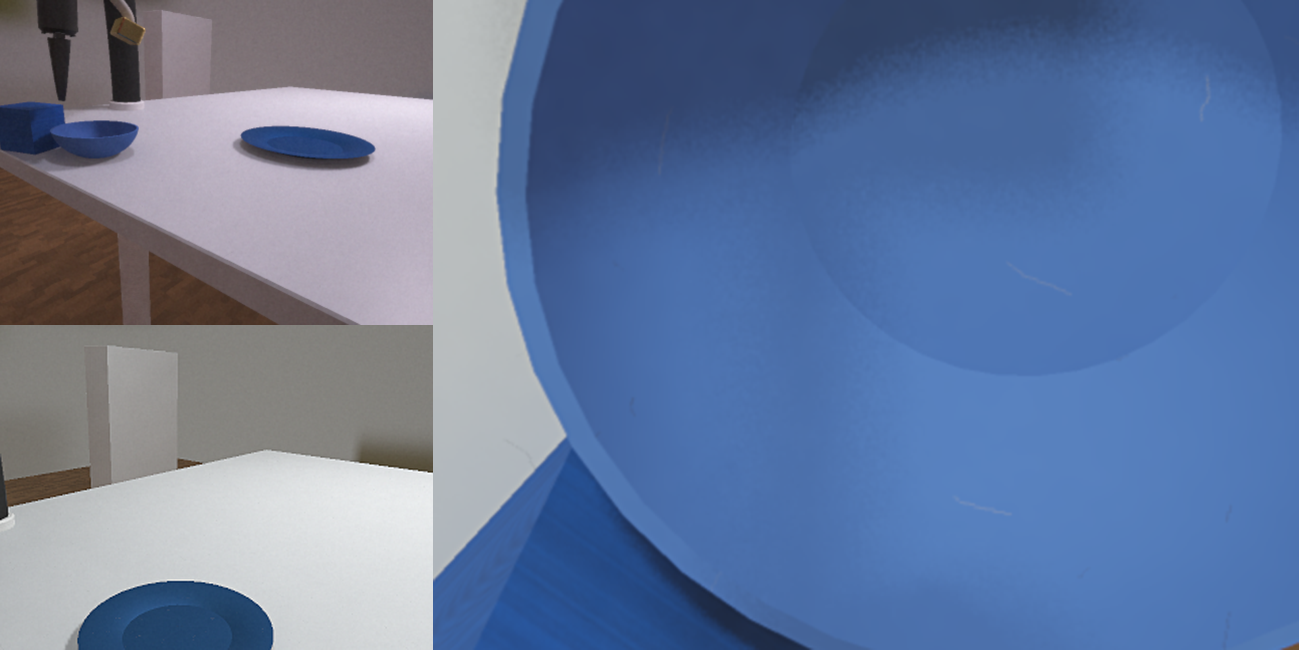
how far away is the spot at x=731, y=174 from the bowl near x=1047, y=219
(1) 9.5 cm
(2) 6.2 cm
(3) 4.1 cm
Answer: 3
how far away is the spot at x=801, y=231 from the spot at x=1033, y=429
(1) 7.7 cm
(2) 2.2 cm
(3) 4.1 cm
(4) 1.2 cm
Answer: 3
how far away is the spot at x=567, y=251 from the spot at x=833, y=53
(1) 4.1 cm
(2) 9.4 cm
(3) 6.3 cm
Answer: 1
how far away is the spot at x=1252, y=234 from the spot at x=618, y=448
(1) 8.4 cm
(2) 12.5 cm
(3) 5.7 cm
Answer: 1
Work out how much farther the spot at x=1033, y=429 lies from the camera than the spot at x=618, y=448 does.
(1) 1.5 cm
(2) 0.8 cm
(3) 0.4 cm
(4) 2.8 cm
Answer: 4
